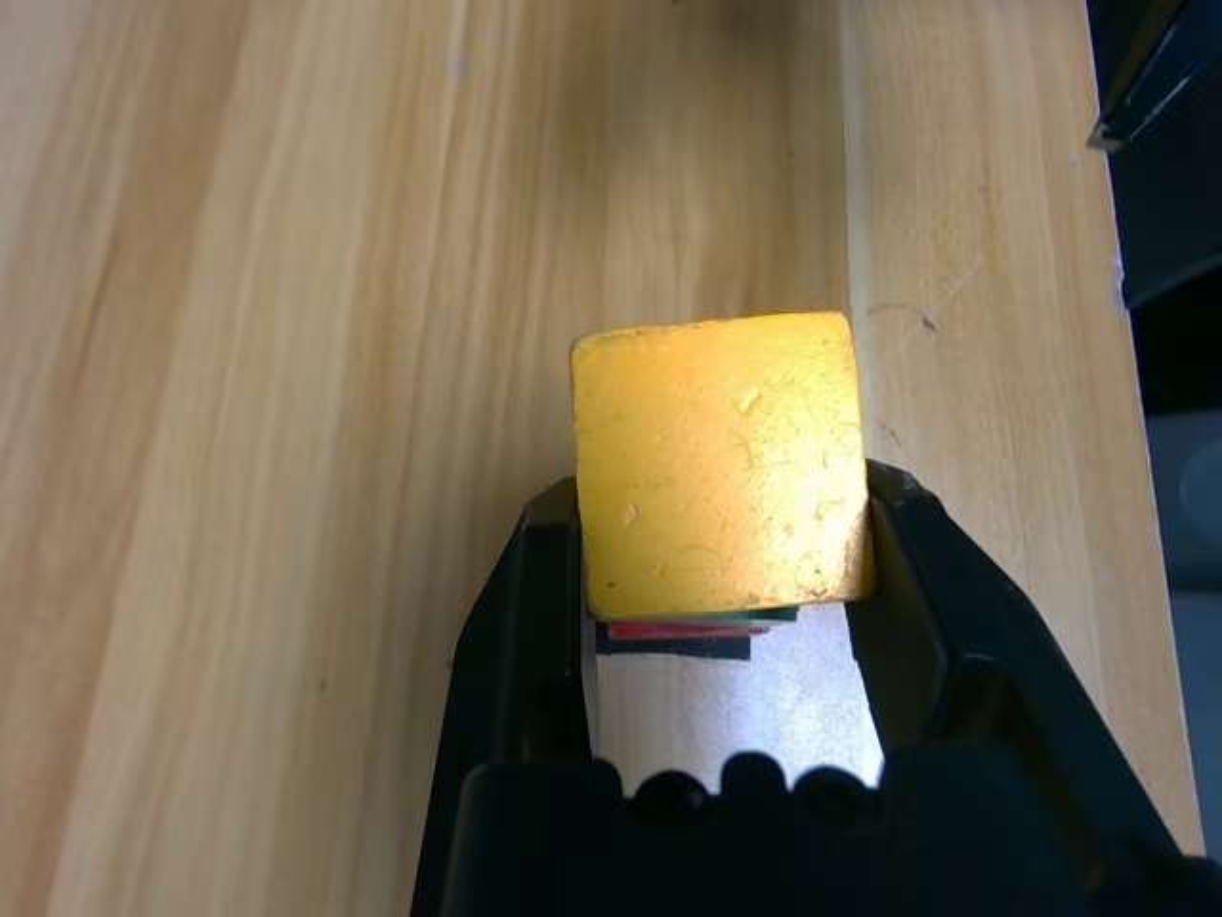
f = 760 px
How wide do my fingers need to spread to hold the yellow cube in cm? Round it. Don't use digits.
four centimetres
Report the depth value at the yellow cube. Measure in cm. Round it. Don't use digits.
eleven centimetres
